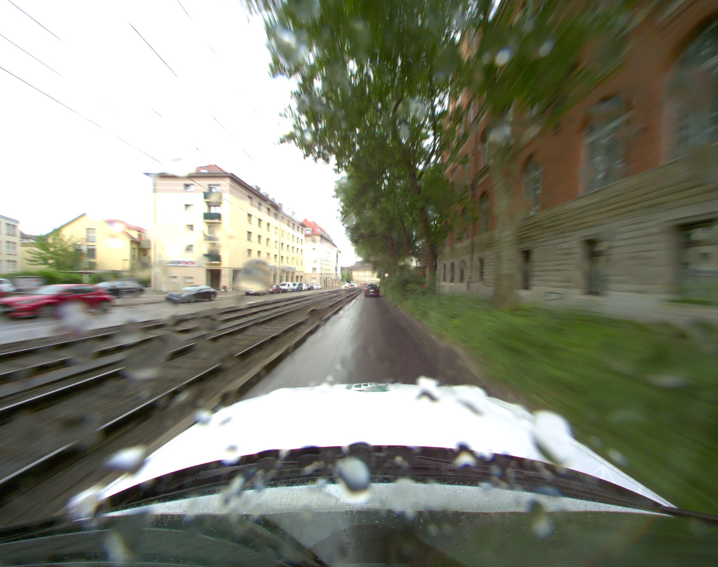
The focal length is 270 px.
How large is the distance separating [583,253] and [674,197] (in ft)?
10.6

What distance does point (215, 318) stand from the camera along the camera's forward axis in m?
12.6

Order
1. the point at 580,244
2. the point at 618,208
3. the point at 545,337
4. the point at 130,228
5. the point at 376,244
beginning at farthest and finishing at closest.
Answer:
the point at 130,228, the point at 376,244, the point at 580,244, the point at 618,208, the point at 545,337

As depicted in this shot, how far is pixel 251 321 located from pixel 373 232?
24.3 meters

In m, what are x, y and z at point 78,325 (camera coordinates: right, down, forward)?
(-10.83, 1.62, 10.19)

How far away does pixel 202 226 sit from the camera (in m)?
36.6

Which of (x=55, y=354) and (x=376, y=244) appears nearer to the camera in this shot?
(x=55, y=354)

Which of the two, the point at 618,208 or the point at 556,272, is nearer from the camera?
the point at 618,208

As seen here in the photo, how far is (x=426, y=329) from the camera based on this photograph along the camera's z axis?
8.21 m

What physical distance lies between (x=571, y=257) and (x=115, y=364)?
43.4ft

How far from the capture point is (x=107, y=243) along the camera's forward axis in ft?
148

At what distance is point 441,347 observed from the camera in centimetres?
627

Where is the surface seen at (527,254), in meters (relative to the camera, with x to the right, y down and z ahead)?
(8.06, -1.36, 13.24)

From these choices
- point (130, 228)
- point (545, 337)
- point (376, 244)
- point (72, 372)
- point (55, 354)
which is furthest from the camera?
point (130, 228)

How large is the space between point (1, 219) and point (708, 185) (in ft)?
250

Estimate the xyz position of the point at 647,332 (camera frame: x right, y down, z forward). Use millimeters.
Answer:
(3016, 537, 2857)

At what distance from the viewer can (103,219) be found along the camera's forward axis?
45.4 m

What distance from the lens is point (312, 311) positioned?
52.1ft

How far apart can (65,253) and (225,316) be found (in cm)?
5117

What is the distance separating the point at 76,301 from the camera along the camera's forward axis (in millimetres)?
13215

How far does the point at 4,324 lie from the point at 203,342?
10759mm

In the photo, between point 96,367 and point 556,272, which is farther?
point 556,272

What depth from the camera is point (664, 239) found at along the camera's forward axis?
6644 mm
